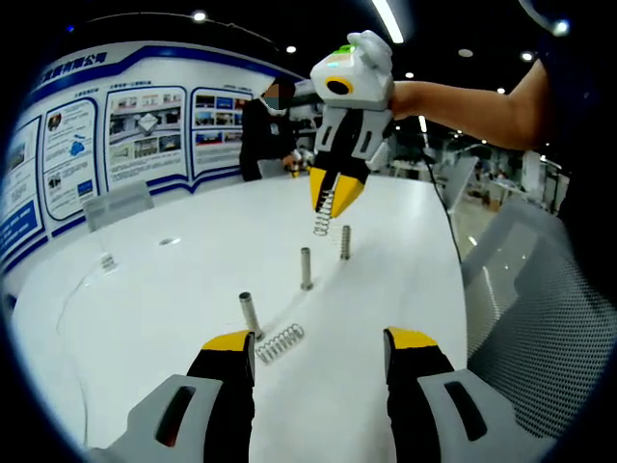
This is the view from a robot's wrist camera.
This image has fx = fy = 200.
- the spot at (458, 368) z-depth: 13.3 centimeters
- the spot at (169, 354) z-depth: 14.9 centimeters
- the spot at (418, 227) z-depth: 48.6 centimeters
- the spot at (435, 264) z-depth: 31.7 centimeters
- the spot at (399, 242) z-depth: 40.3 centimeters
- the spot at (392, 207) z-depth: 65.2 centimeters
